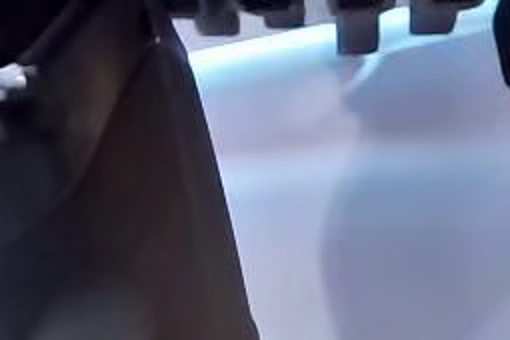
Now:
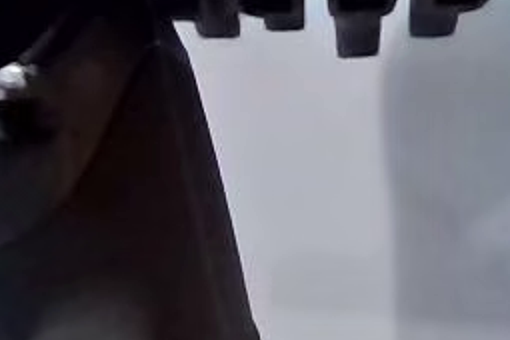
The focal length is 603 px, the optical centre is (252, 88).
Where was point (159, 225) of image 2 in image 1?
on the gripper
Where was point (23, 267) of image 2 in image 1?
on the gripper
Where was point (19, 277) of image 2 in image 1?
on the gripper
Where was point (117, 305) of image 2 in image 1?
on the gripper
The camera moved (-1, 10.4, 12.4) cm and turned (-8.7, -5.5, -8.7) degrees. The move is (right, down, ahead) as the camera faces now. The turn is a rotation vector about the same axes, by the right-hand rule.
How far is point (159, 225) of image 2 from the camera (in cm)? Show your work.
Same point in image 1: it moves with the camera, so can't triangulate
Depth by eye: about 6.9 cm
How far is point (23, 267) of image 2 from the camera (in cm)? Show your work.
Same point in image 1: it moves with the camera, so can't triangulate
Depth by eye: about 6.0 cm
